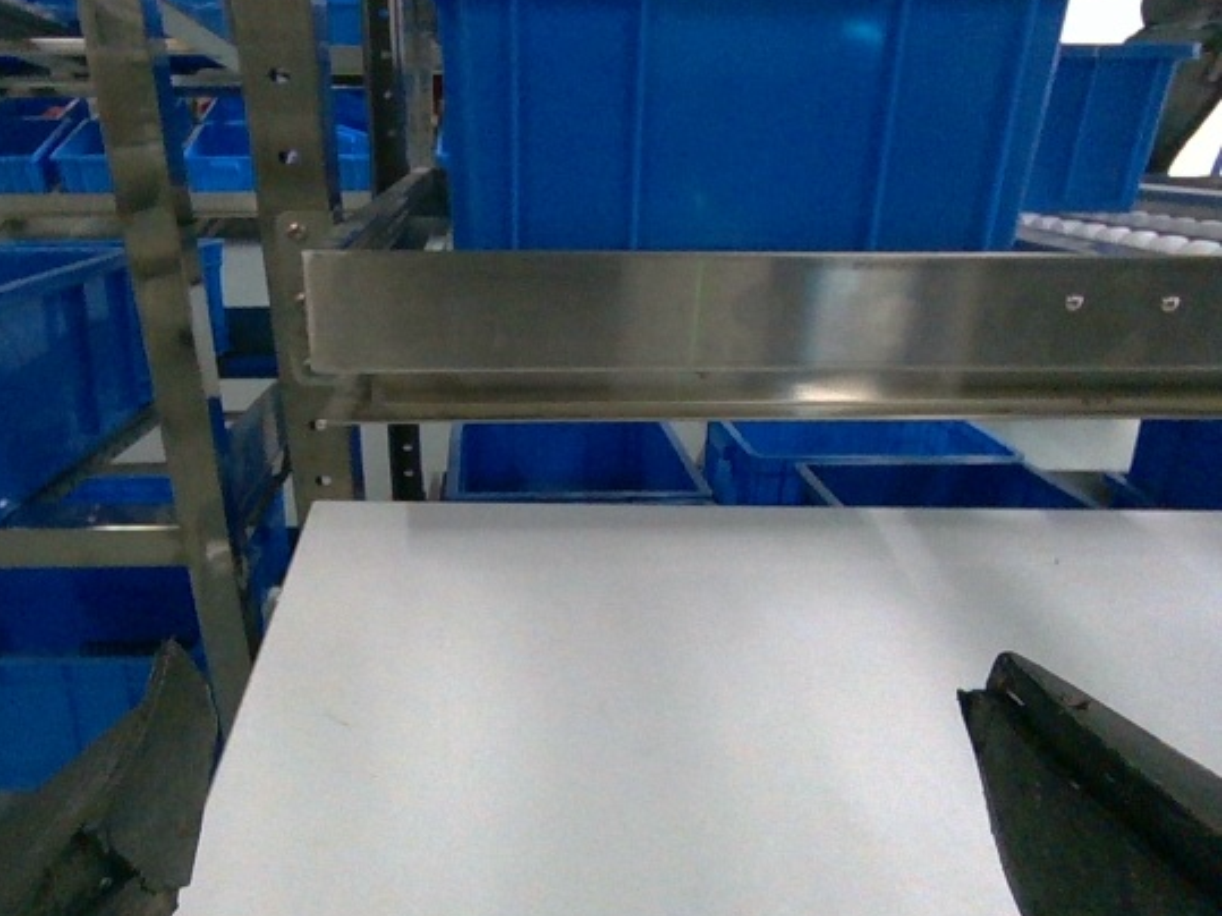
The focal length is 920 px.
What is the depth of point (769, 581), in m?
0.552
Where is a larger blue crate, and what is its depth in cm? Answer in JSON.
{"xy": [649, 98], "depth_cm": 48.6}
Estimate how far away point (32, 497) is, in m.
0.765
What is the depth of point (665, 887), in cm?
37.2
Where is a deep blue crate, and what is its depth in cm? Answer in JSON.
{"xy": [583, 461], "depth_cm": 162.9}
